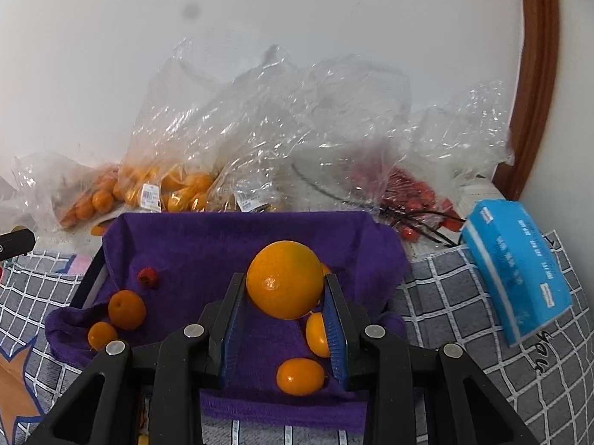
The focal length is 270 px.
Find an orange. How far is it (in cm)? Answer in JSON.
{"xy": [285, 279], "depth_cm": 10.1}
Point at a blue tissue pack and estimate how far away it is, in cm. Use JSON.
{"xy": [506, 225], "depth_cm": 20.1}
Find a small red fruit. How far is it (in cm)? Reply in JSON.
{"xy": [147, 277], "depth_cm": 25.3}
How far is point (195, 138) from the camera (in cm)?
33.9
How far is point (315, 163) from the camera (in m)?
0.273
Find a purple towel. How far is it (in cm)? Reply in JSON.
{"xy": [194, 252], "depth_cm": 29.8}
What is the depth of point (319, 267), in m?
0.110
